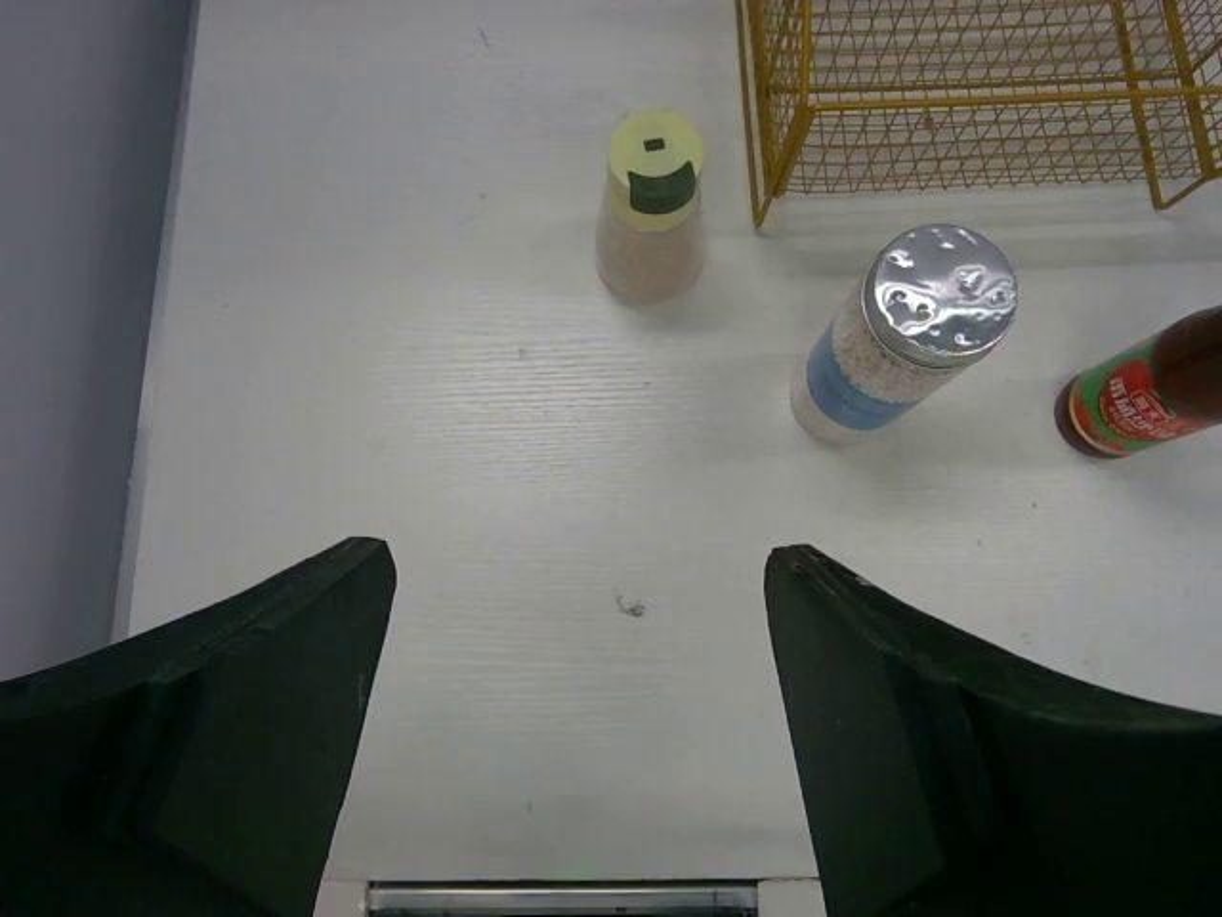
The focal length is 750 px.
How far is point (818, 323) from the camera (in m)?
0.44
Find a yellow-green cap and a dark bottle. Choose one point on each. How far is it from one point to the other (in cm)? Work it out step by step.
Yellow-green cap: pixel (655, 161), depth: about 34.5 cm
Dark bottle: pixel (1156, 392), depth: about 34.8 cm
Offset across the image: about 26.0 cm
Depth offset = 34.8 - 34.5 = 0.3 cm
Distance = sqrt(offset across the image^2 + depth offset^2) = sqrt(26.0^2 + 0.3^2) = 26.0 cm
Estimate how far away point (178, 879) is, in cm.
7.7
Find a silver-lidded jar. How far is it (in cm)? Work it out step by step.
Pixel: (930, 306)
Opposite edges: (854, 291), (944, 381)
Size in pixels = sqrt((944 - 854)^2 + (381 - 291)^2) = 127 px
Physical size: about 5.2 cm
Depth = focal length * physical size / size in pixels = 750 * 5.2 / 127 = 30.7 cm
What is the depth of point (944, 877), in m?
0.07
